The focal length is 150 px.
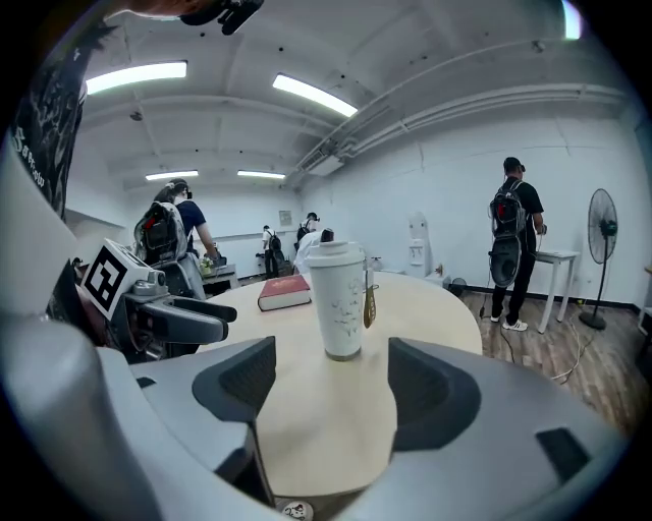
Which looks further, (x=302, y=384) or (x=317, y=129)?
(x=317, y=129)

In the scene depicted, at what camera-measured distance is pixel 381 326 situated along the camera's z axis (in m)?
0.33

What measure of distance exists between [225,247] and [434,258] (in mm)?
5349

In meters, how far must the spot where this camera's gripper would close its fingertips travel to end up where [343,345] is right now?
0.15

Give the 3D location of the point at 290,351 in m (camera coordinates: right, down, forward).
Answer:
(-0.075, 0.176, 0.276)

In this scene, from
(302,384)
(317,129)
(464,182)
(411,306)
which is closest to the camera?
(302,384)

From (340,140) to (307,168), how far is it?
114.6 centimetres

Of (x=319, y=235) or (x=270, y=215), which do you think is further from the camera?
(x=270, y=215)

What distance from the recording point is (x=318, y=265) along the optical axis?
0.21 metres

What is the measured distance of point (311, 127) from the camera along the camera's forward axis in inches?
105.98

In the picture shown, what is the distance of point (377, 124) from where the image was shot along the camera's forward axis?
2.50 metres

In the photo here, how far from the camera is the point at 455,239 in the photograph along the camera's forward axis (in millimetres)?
2090

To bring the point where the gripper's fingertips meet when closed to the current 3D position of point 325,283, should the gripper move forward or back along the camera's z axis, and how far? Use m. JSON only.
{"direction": "forward", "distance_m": 0.106}

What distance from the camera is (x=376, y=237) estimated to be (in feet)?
11.06

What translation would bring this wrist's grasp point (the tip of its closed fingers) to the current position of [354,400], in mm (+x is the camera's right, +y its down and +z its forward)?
(40, 128, 55)

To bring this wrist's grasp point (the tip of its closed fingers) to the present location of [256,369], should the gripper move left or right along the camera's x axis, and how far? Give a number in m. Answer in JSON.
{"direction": "left", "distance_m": 0.030}

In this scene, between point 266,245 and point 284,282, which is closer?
point 284,282

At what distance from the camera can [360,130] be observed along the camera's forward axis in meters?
2.85

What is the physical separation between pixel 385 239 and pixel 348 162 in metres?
2.32

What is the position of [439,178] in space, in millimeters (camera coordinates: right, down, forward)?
(1901, -1455, 2120)

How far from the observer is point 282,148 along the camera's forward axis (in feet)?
11.19

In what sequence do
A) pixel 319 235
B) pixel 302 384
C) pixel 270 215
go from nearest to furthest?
1. pixel 302 384
2. pixel 319 235
3. pixel 270 215

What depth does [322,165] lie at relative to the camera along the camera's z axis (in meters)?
3.53

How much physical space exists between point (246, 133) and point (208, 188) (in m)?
2.28

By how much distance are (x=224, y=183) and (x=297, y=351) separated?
18.222ft

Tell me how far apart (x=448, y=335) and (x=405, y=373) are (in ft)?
0.94

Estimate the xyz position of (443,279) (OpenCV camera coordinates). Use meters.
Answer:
(1.803, 0.258, 2.094)
